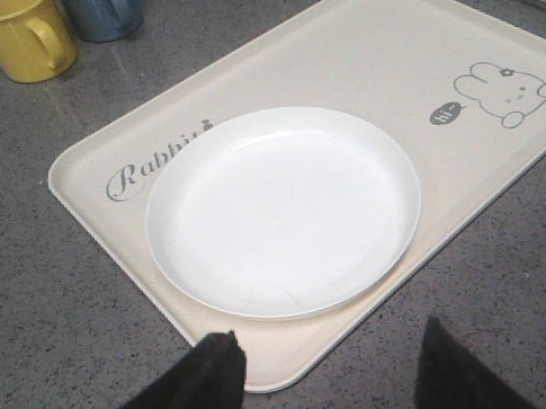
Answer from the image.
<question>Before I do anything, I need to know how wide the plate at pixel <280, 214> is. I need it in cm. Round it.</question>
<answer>18 centimetres</answer>
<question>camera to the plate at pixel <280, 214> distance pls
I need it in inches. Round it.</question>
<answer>15 inches</answer>
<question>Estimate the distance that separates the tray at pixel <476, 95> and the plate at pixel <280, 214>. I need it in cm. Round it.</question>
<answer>19 centimetres</answer>
